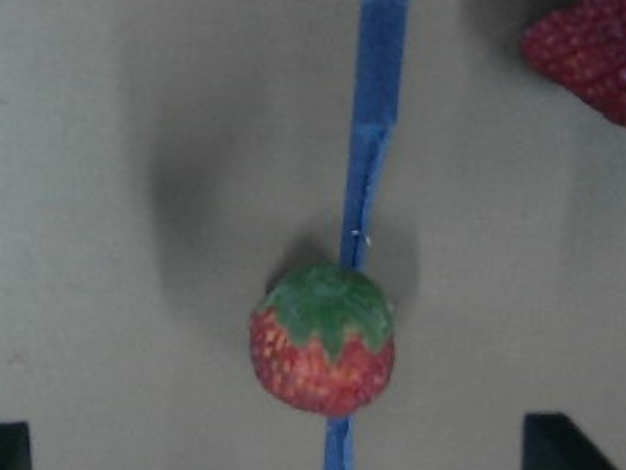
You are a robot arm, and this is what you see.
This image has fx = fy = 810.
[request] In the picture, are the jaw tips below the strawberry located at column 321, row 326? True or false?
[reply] true
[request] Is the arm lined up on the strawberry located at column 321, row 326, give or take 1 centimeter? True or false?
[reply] false
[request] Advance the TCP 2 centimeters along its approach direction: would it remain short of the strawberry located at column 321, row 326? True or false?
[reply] false
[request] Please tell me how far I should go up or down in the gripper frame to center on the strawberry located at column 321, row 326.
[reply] 2.0 centimeters up
